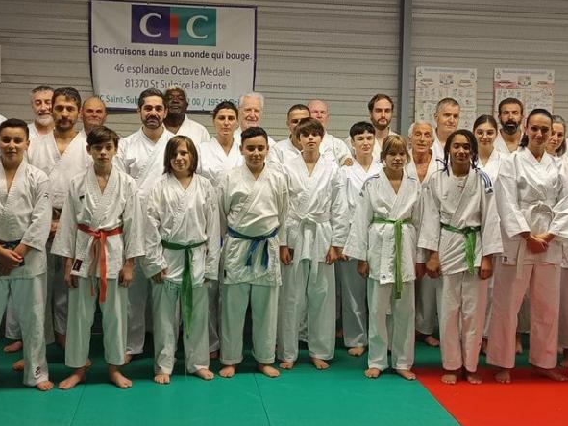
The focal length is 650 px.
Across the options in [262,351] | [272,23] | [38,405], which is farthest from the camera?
[272,23]

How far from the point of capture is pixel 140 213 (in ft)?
14.5

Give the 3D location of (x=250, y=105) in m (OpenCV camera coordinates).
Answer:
(-0.29, -0.92, 5.59)

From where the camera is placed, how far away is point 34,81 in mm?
6940

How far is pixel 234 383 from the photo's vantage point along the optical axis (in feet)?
14.9

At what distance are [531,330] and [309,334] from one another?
5.44 feet

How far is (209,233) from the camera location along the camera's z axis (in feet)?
15.1

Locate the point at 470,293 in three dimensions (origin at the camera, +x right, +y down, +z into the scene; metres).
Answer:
(1.31, 0.57, 4.57)

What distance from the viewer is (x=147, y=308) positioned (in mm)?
5548

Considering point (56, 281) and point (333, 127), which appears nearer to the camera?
point (56, 281)

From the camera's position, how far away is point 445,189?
15.1 ft

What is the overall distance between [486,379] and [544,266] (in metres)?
0.91

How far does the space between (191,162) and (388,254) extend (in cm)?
153

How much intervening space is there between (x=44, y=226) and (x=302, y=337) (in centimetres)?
234

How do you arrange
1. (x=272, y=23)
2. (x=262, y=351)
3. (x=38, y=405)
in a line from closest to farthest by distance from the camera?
(x=38, y=405), (x=262, y=351), (x=272, y=23)

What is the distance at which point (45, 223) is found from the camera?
4322 mm

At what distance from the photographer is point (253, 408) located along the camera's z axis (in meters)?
4.06

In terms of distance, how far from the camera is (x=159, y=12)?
22.8ft

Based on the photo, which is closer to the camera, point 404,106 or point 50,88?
point 50,88

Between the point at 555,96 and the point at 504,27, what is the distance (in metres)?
1.00

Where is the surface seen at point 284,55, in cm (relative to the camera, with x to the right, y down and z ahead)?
(0, -174, 722)

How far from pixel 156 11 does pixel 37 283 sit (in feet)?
12.1
